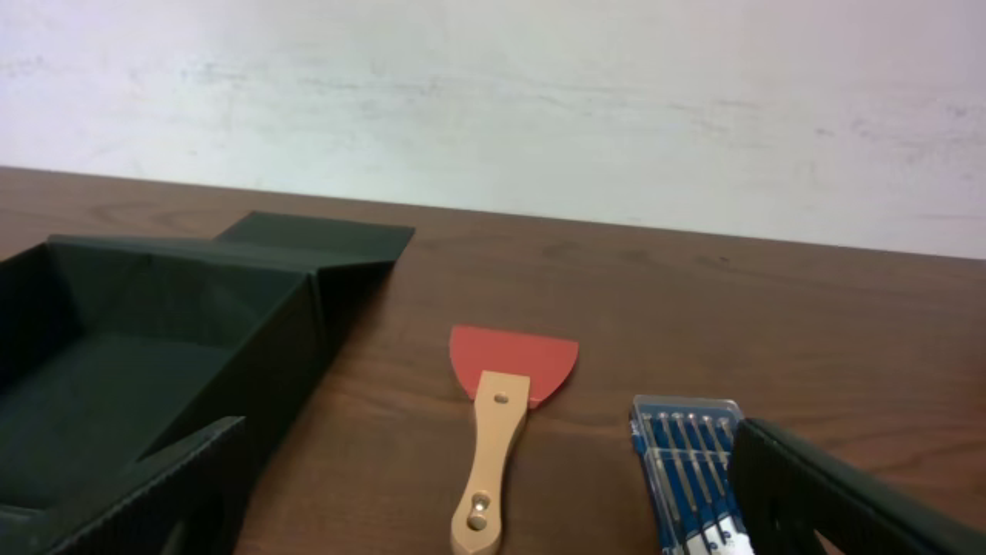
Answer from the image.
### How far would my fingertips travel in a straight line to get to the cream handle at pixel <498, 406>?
It's 9 in.

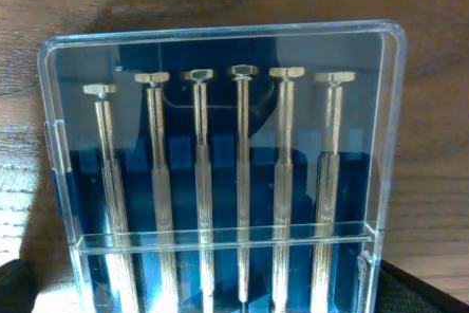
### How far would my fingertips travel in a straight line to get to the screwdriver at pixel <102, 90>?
It's 2 in.

